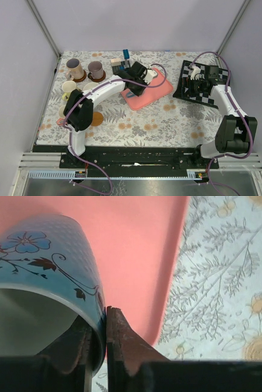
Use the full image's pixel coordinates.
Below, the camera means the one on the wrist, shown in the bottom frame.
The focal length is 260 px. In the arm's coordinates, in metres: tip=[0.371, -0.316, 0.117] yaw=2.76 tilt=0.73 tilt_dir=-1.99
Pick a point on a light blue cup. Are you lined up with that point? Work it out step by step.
Light blue cup: at (26, 272)
Spot straight below the gripper: (101, 285)
Gap right in the image ≈ -0.032 m
Gap up in the image ≈ 0.028 m
Image right, in the arm's axes = (cos(yaw), sin(yaw)) = (cos(2.76), sin(2.76)) = (-0.928, 0.372)
Image up, in the arm's axes = (-sin(yaw), cos(yaw)) = (-0.372, -0.928)
Move = gap right × image right + gap up × image up = -0.032 × (-0.928, 0.372) + 0.028 × (-0.372, -0.928) = (0.019, -0.038) m
Goal = tip + move = (0.371, -0.316) + (0.019, -0.038) = (0.390, -0.354) m
Distance to move = √(0.019² + (-0.038)²) = 0.042 m
Lined up (within 0.02 m)? 0.042 ≥ 0.02, so no
